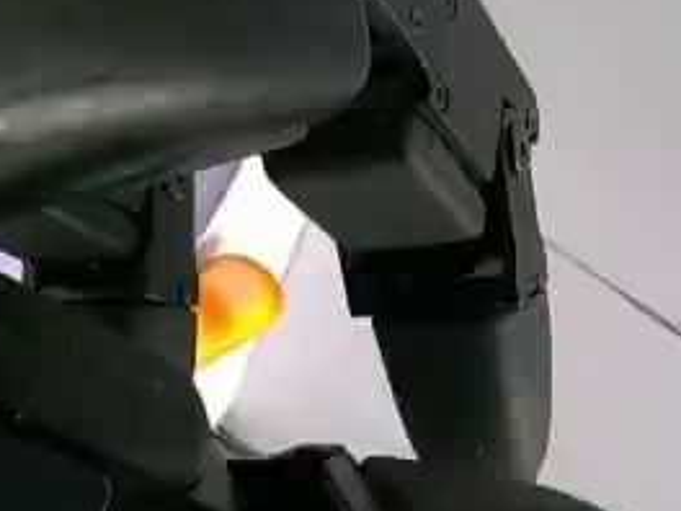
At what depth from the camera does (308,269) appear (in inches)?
31.73

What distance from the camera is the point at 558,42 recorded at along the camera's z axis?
609 mm

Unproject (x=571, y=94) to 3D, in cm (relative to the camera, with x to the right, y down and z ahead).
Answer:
(13.8, -9.6, 61.6)

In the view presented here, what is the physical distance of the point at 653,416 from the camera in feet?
2.20

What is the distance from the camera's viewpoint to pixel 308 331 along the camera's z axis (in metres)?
0.83

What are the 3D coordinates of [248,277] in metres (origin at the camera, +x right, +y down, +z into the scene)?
(-0.050, 0.013, 0.570)

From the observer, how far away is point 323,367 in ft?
2.74

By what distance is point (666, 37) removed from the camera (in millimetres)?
581

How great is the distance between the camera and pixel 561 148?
0.63 m

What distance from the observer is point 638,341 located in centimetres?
65.4

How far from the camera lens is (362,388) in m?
0.82
